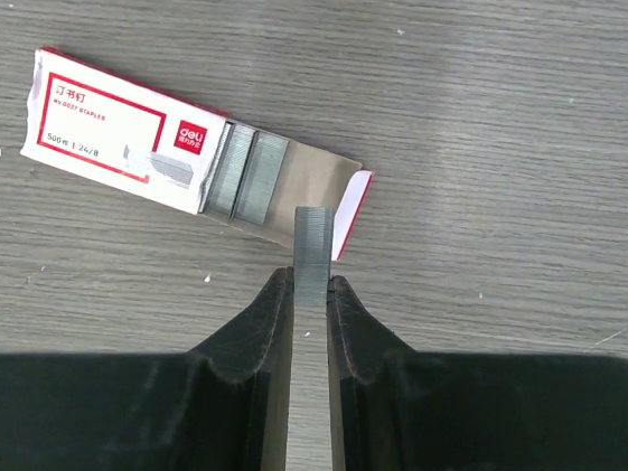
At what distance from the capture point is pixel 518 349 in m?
0.19

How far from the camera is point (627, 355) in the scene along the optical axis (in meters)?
0.19

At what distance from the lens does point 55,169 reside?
17.3 cm

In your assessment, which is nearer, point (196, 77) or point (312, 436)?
point (196, 77)

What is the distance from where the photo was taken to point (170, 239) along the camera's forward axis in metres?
0.18

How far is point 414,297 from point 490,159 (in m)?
0.06

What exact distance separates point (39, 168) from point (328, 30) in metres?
0.12

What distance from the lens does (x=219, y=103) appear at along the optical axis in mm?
164

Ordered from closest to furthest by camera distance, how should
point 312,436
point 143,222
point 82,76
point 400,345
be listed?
point 400,345 < point 82,76 < point 143,222 < point 312,436

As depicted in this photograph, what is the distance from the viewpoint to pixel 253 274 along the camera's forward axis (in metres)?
0.18

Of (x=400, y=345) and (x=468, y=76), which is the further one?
(x=468, y=76)

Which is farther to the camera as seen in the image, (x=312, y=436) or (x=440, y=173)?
(x=312, y=436)

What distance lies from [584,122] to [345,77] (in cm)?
9.3

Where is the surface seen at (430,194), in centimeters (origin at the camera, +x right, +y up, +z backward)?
(4.6, 1.6, -17.3)

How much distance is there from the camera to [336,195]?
6.85 inches

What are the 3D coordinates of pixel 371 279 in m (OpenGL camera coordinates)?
(0.024, -0.018, -0.184)

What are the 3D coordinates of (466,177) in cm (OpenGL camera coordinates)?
(6.0, 2.3, -17.1)

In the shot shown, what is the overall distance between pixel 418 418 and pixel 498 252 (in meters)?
0.16

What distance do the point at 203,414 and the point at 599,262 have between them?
18.9cm

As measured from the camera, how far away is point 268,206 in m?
0.17

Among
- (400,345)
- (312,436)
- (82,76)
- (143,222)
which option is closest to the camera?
(400,345)

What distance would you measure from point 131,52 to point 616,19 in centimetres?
17.6

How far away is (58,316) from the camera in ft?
0.63
